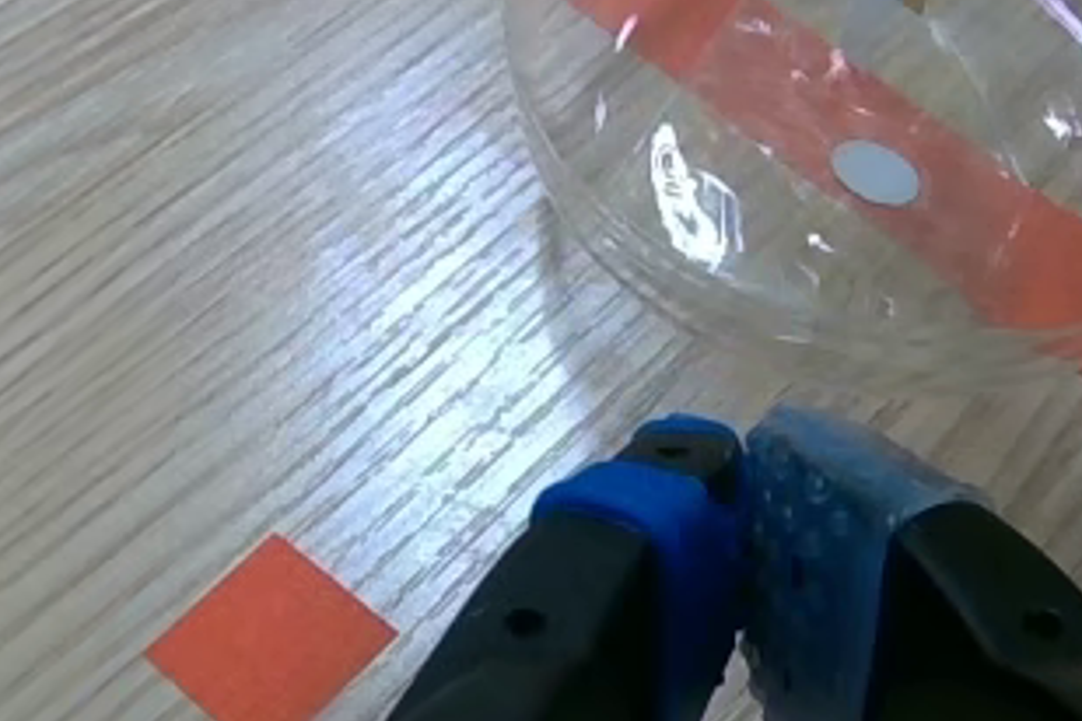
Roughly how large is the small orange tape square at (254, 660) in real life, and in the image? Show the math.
True size: about 1.9 cm
Edge pixels: (207, 708), (333, 581)
Size in pixels = sqrt((333 - 207)^2 + (708 - 581)^2) = 179 px
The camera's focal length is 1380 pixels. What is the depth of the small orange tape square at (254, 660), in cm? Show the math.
Distance = focal length * true size / size in pixels = 1380 * 1.9 / 179 = 14.6 cm
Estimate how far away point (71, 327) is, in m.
0.173
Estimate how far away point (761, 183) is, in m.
0.182
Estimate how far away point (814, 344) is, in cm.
17.0
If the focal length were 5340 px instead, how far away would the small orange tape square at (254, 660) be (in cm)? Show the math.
Distance = focal length * true size / size in pixels = 5340 * 1.9 / 179 = 56.7 cm
